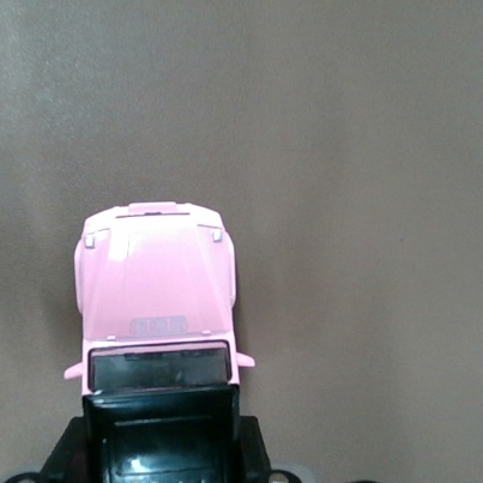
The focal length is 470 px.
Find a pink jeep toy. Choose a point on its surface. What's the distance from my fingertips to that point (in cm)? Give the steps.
Where the fingertips would meet: at (165, 440), depth ≈ 16.4 cm
Pink jeep toy: at (155, 260), depth ≈ 14.3 cm
Ahead = object depth - fingertip depth = 14.3 - 16.4 = -2.1 cm
Right of the fingertips ≈ -0.2 cm
Down from the fingertips ≈ -6.4 cm
Total distance = √(ahead² + right² + down²) = √((-2.1)² + (-0.2)² + (-6.4)²) = 6.7 cm
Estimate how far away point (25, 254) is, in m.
0.168
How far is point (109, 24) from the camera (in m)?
0.164
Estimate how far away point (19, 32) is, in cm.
16.2
